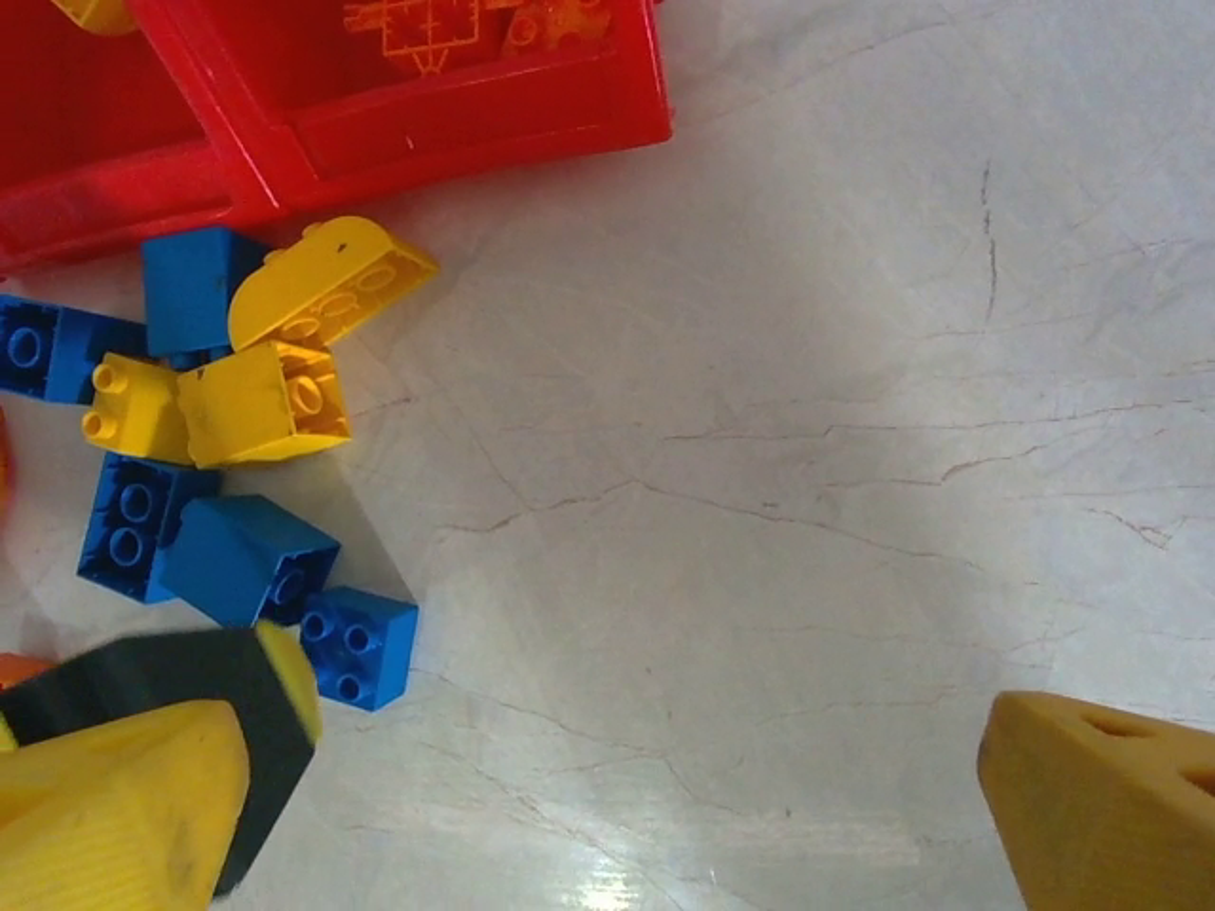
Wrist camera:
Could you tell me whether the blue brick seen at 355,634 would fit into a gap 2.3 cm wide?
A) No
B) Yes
A)
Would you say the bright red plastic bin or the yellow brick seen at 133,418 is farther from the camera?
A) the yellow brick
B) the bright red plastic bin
A)
